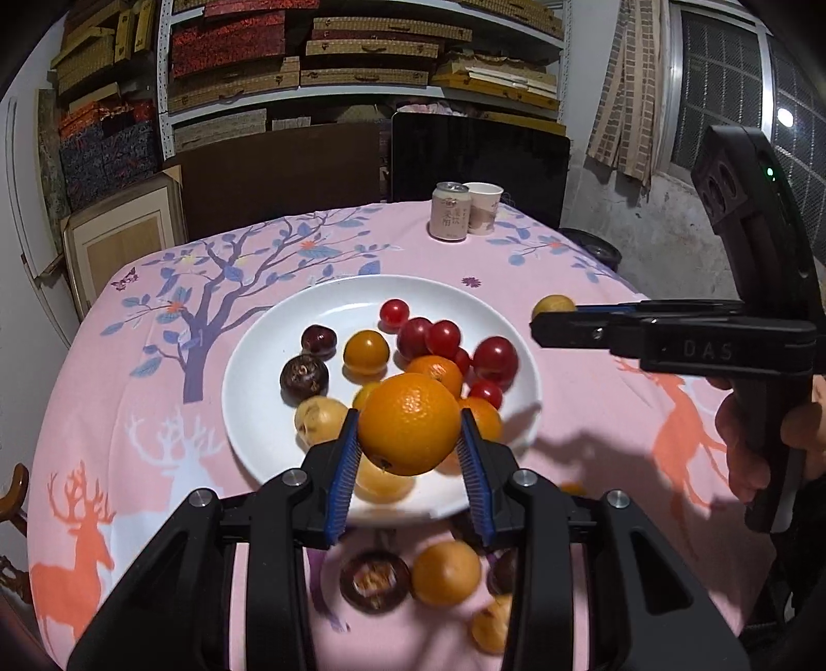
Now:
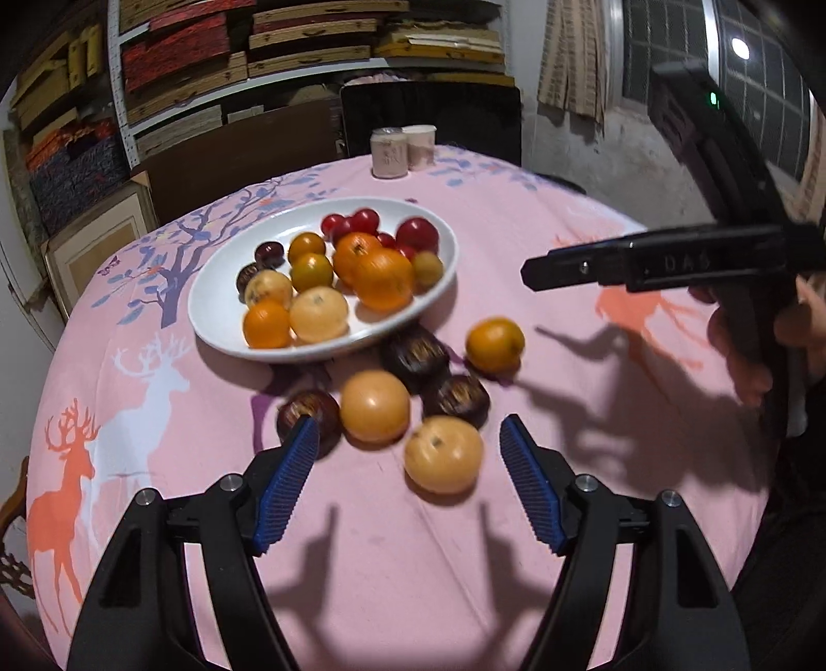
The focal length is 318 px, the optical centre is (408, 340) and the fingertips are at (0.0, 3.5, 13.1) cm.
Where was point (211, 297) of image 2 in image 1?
[249, 389]
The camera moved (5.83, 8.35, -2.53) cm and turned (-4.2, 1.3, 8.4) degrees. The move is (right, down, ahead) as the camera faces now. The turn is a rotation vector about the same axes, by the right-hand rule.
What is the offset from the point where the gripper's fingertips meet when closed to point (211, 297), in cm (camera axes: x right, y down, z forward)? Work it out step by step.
Same point in image 1: (249, 389)
Lens distortion: too large to triangulate
Estimated depth: about 26.1 cm
Right of the camera: about -18.8 cm
Down from the camera: about -4.1 cm
From the fingertips = (right, down, depth) - fingertips = (-18.8, -4.1, 26.1) - (0.0, 3.5, 13.1) = (-18.8, -7.6, 13.0) cm
Would the fingertips close on that exact spot? no
